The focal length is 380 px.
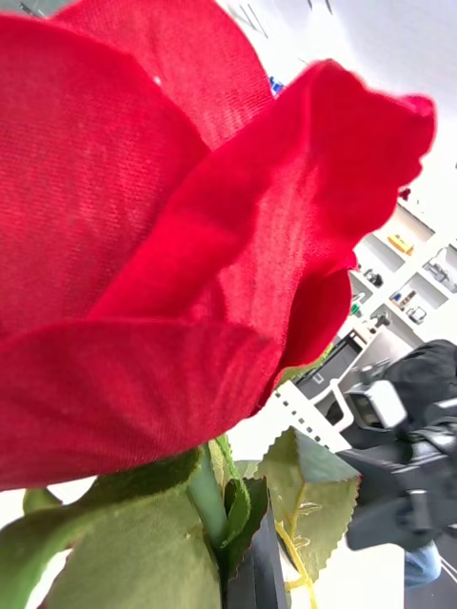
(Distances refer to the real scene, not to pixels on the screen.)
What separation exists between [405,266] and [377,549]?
16.734ft

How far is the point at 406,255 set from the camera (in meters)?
5.259

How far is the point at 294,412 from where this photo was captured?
2.764 ft

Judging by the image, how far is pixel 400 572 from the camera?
766mm

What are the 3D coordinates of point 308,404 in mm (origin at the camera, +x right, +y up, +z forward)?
(181, -220, 819)

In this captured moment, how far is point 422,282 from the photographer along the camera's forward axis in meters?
5.234

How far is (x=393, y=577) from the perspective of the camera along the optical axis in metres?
0.740

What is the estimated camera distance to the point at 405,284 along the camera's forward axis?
529.2 cm

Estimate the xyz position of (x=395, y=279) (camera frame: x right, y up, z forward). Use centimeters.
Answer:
(240.8, 36.3, 530.0)

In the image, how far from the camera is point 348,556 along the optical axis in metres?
0.699

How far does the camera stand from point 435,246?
509.2cm

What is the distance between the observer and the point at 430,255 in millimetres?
5119

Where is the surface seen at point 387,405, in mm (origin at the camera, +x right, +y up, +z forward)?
(156, -98, 359)
